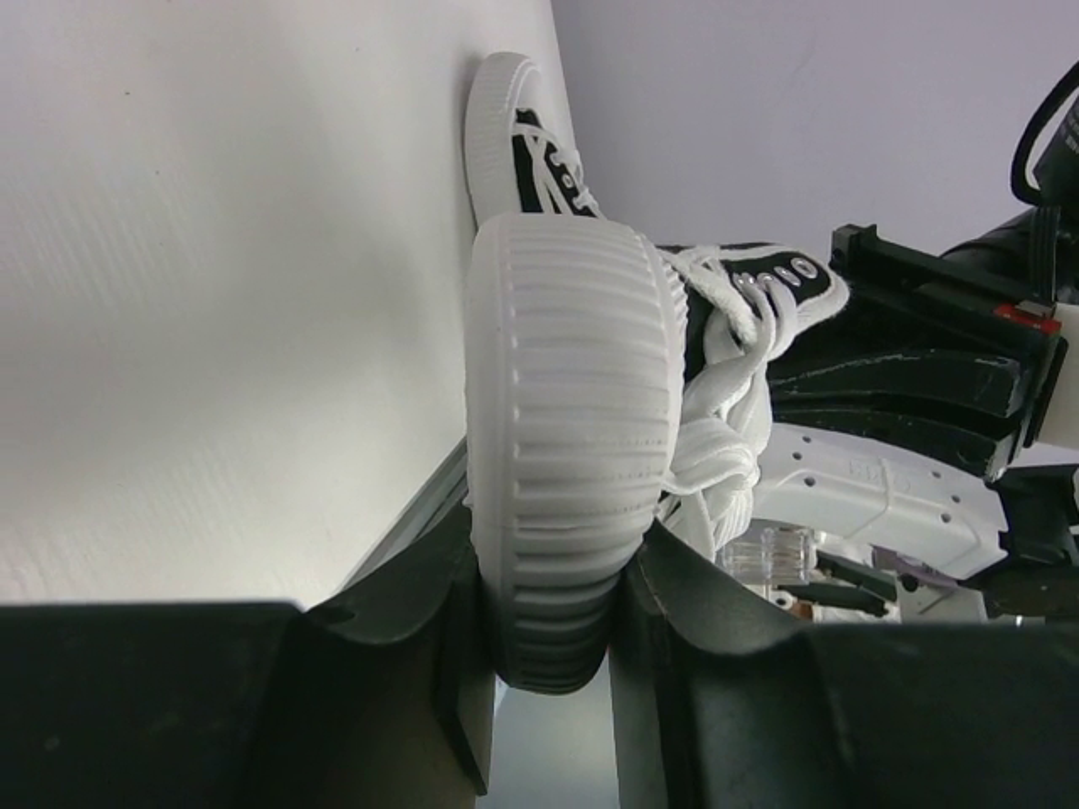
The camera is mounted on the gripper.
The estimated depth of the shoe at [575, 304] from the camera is 3 inches.
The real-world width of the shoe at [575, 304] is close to 1 inch.
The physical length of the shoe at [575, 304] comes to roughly 3 inches.
